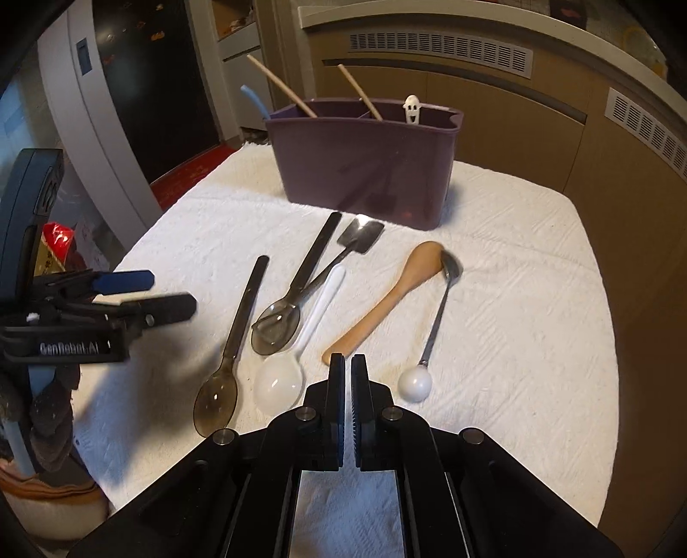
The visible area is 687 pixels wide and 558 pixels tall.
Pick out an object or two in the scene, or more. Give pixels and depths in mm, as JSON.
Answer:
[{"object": "wooden spoon", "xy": [399, 288], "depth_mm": 204}, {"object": "white smiley-faced pick", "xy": [411, 108], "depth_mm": 218}, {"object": "ball-ended metal spoon", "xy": [434, 331], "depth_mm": 185}, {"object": "white spoon", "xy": [279, 378], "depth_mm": 167}, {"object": "black spatula", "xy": [361, 234], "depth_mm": 248}, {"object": "purple divided caddy", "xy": [365, 163], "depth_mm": 216}]

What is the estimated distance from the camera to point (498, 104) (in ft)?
1.474

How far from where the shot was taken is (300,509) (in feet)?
0.387

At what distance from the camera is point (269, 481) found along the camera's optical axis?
1.93 inches

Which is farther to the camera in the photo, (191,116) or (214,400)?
(191,116)

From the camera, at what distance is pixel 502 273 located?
20.9 centimetres

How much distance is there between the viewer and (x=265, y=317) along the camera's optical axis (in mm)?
192

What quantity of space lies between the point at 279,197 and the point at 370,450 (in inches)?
11.90

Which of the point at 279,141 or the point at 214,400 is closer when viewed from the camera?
the point at 214,400

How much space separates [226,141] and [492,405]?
2.545 meters

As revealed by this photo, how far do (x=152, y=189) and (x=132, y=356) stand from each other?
7.119ft

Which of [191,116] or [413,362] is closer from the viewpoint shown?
[413,362]

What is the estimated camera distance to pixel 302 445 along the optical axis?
70 mm

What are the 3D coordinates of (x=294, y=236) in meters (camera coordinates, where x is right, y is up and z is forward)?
(-0.051, 0.056, 0.259)

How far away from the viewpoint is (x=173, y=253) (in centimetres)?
26.9

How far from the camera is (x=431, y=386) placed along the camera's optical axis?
16.1cm

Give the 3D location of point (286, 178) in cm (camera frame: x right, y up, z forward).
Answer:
(-6.5, 12.5, 27.1)

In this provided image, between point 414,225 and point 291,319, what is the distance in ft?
0.486
